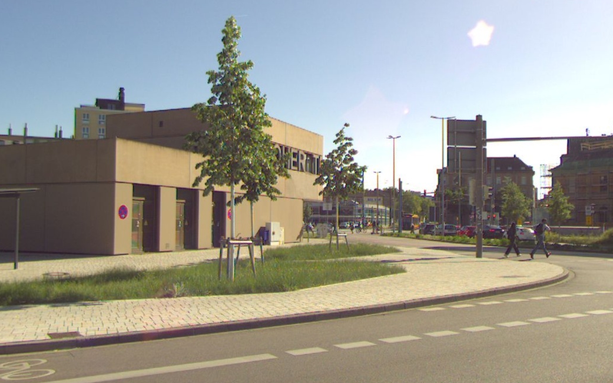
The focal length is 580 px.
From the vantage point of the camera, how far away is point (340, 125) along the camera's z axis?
26.8 meters

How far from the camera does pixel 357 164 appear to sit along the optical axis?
26.9 m

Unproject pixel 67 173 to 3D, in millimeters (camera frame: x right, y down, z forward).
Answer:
(-9997, -727, 24087)

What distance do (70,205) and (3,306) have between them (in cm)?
1516

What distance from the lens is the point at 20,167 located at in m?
25.2

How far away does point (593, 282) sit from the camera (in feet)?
44.4

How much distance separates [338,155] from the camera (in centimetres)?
2712

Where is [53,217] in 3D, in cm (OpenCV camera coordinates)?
(-1067, 104, 2428)

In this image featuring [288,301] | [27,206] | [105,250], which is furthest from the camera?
[27,206]

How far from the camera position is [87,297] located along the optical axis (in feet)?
34.7

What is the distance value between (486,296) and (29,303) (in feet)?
27.1

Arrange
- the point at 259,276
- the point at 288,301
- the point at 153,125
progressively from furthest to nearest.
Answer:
the point at 153,125, the point at 259,276, the point at 288,301

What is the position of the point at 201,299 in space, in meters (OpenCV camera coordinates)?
(-1.90, 1.85, 10.33)

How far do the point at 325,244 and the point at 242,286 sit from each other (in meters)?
15.0

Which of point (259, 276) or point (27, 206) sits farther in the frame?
point (27, 206)

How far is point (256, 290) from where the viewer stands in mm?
11542

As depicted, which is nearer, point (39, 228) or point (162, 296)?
point (162, 296)

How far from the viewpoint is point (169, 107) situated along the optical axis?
109 feet

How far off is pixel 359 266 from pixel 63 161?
47.4 ft

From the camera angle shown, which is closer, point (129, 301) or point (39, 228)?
point (129, 301)

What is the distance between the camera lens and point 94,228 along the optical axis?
2334cm

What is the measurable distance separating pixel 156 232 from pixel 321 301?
17369mm

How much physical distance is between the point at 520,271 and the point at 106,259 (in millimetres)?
13686
